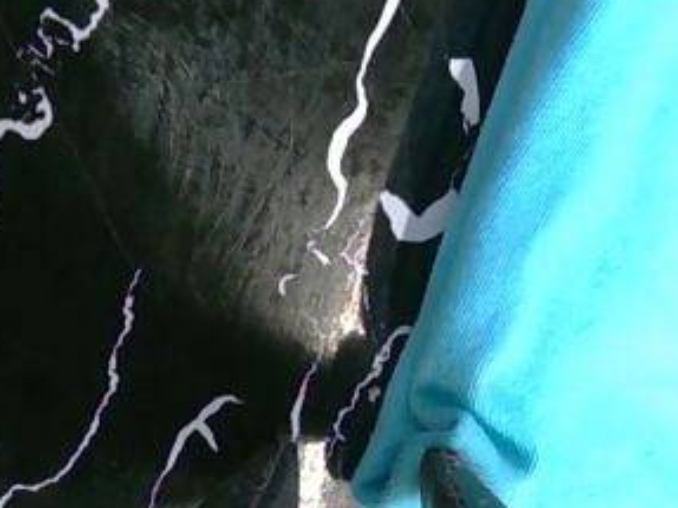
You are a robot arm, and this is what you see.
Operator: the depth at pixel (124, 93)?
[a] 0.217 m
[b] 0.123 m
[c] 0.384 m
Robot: b
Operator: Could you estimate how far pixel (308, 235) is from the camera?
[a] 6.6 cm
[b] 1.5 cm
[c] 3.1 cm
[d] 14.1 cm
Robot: d
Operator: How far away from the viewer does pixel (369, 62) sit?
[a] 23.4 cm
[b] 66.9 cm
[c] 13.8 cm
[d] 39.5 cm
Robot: c
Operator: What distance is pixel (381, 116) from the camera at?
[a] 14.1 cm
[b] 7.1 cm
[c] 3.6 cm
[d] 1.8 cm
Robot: a
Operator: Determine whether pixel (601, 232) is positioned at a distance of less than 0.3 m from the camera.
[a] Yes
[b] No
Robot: a
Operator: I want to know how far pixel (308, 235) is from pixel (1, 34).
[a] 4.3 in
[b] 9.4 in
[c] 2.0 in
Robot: c
